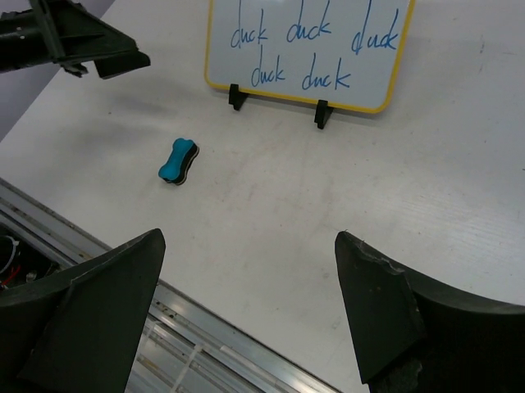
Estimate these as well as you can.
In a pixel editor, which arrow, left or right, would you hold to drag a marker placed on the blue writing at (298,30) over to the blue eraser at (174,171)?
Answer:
left
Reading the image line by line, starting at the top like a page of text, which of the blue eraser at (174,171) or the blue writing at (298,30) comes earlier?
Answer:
the blue writing
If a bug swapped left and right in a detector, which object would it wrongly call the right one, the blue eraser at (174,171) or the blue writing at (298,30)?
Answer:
the blue eraser
